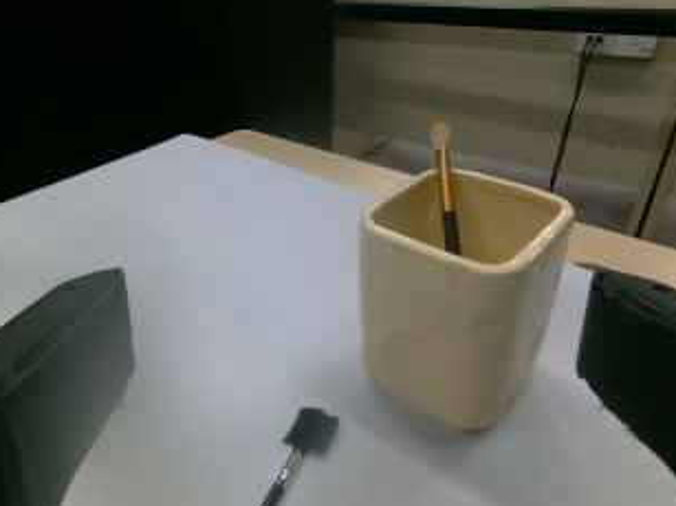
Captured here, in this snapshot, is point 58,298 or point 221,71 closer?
point 58,298

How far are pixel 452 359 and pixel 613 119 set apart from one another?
135.5 centimetres

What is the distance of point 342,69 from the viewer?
1.722 metres

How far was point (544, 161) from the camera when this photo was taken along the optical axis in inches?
57.90

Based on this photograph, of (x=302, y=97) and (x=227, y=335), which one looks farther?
(x=302, y=97)

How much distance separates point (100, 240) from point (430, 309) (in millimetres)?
347

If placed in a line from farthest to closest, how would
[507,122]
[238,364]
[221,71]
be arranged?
[507,122] → [221,71] → [238,364]

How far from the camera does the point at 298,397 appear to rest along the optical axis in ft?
0.923

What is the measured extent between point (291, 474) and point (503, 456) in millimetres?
107

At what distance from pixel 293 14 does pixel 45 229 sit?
0.980 meters

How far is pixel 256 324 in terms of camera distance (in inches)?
13.17

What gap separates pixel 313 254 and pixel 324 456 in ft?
0.619

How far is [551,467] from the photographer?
0.240 m

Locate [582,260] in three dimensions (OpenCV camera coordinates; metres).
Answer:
(0.206, 0.007, 0.416)

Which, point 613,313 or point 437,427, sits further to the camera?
point 437,427

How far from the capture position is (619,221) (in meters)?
1.559

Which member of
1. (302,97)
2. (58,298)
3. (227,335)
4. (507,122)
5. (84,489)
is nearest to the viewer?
(58,298)

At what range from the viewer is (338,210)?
46.7 centimetres

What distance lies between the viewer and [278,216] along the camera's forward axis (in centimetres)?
46.2

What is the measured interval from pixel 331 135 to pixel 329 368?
1280 mm

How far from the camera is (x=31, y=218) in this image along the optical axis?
1.575ft

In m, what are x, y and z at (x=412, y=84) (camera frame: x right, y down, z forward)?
(0.245, -0.557, 1.596)

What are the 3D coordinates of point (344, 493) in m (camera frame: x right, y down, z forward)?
(0.003, 0.117, 0.232)
